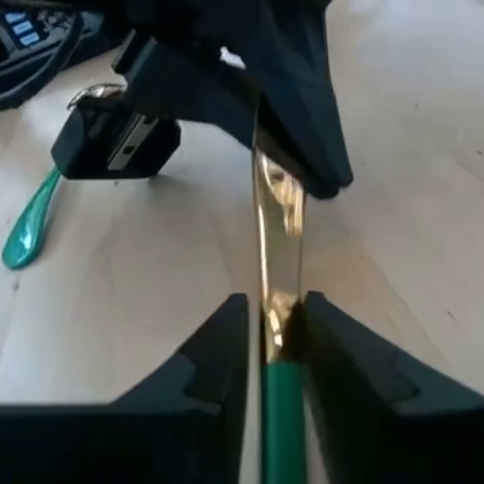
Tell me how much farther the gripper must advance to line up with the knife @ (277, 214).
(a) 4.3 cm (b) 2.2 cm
a
